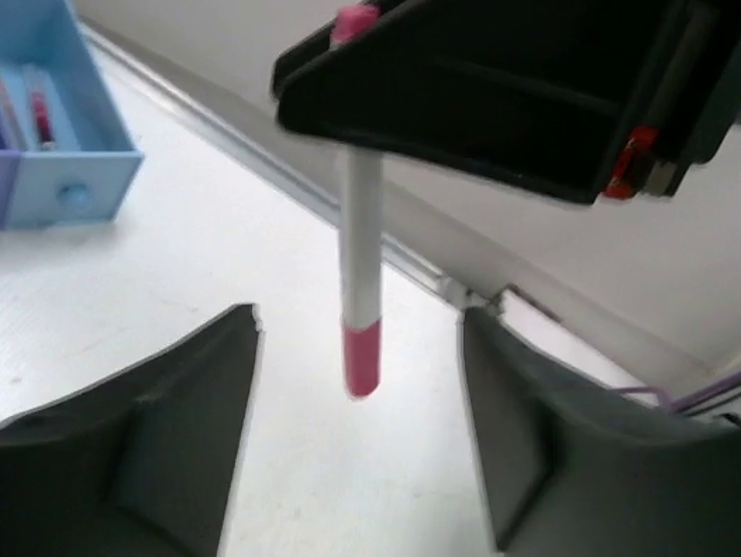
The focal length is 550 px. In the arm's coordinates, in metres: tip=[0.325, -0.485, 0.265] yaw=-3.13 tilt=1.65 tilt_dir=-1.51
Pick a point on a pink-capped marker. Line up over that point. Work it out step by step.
Pink-capped marker: at (364, 171)
Going straight down, the gripper lands at: (116, 555)
Gap right in the image ≈ -0.016 m, ignoring height (the point only appears right of the landing spot because of the viewpoint)
Gap up in the image ≈ 0.022 m
Image right, in the arm's axes = (cos(yaw), sin(yaw)) = (cos(-3.13), sin(-3.13)) = (-1.000, -0.012)
Image up, in the arm's axes = (-sin(yaw), cos(yaw)) = (0.012, -1.000)
Move = gap right * image right + gap up * image up = -0.016 * (-1.000, -0.012) + 0.022 * (0.012, -1.000) = (0.016, -0.022) m
Target = tip + move = (0.325, -0.485) + (0.016, -0.022) = (0.341, -0.507) m
Distance to move = sqrt(0.016^2 + (-0.022)^2) = 0.027 m
Already lined up (within 0.02 m)? 0.027 >= 0.02, so no
